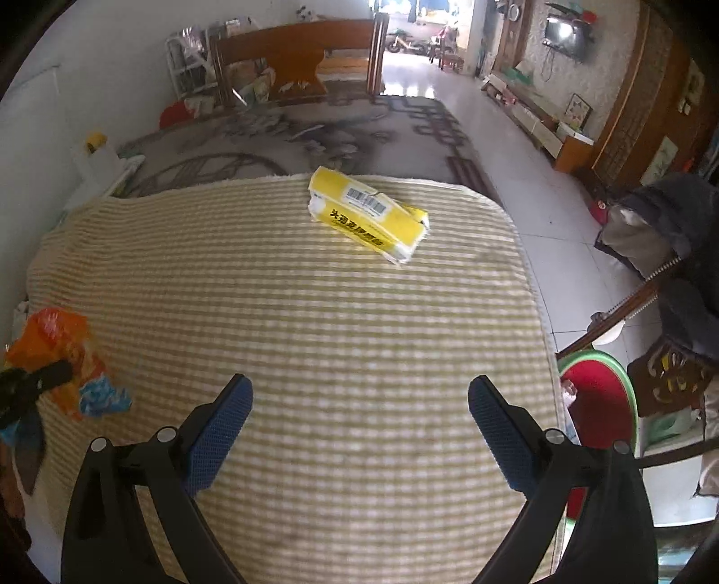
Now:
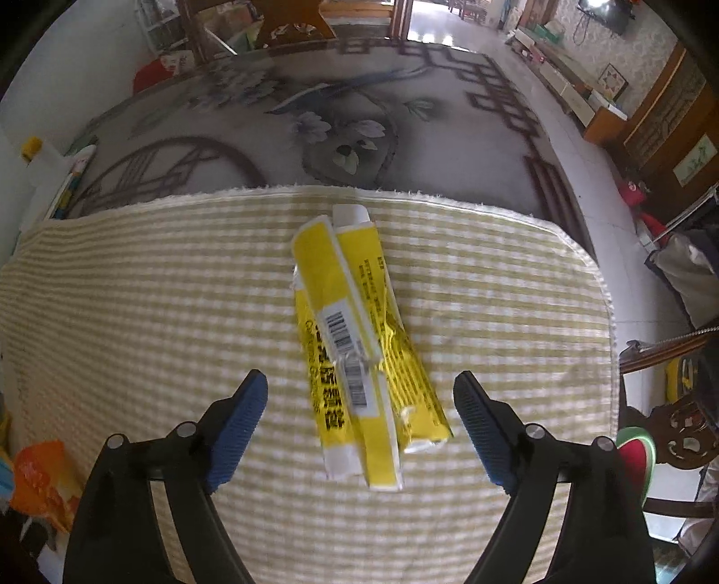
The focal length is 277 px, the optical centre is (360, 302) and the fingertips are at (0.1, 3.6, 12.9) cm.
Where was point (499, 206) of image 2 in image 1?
[423, 179]
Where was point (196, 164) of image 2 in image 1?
[240, 167]
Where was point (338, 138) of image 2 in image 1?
[329, 153]
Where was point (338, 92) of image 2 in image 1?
[328, 130]
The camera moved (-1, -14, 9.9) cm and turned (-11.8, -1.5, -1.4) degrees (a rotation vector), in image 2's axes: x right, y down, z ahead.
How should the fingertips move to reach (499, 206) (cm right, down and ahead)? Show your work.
In image 1: (423, 179)
Lens distortion: too large to triangulate
Depth ≈ 17.5 cm
Right of the camera ≈ 10.2 cm
Down from the camera ≈ -7.0 cm
From the fingertips = (right, down, depth) − fingertips = (10.2, -7.0, 17.5) − (0.1, 3.6, 12.9) = (10.1, -10.6, 4.6) cm
Is that point where the fingertips would close? no
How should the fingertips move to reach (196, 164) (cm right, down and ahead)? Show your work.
In image 1: (240, 167)
Lens distortion: too large to triangulate
Depth ≈ 19.6 cm
Right of the camera ≈ -14.9 cm
Down from the camera ≈ -12.5 cm
From the fingertips = (right, down, depth) − fingertips = (-14.9, -12.5, 19.6) − (0.1, 3.6, 12.9) = (-15.0, -16.1, 6.7) cm
Is that point where the fingertips would close? no
